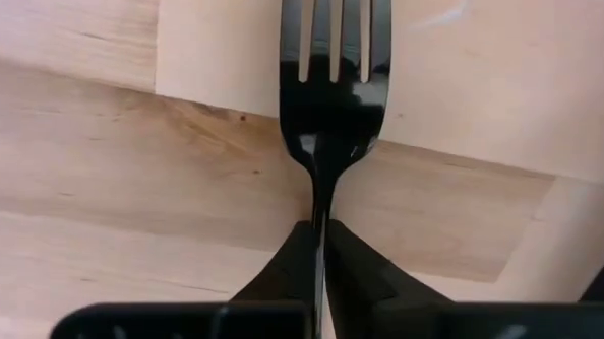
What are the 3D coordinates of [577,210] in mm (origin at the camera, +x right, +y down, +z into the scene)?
(81, 12, 98)

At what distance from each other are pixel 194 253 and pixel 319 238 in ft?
0.122

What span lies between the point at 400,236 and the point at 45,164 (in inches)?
3.90

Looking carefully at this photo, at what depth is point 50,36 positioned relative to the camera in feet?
0.239

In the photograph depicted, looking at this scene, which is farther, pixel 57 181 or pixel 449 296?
pixel 449 296

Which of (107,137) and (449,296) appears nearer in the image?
(107,137)

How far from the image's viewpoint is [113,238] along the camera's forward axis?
9.2 centimetres

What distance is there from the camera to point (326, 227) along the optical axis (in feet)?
0.296

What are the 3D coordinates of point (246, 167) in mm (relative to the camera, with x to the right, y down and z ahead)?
(-15, 0, 87)

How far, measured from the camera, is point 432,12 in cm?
7.6

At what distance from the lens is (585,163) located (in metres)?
0.092

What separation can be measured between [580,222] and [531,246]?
15 millimetres

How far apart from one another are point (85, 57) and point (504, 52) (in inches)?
3.89

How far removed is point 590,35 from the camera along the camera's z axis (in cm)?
8.0

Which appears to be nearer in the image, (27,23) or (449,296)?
(27,23)

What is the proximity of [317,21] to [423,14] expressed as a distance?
0.079 ft

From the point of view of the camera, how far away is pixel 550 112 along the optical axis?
3.40 inches

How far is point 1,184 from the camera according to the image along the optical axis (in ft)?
0.277

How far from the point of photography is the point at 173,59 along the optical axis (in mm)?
76

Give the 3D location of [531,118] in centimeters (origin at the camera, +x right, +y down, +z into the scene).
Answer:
(5.9, -1.3, 8.7)

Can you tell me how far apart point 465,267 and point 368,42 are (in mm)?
74
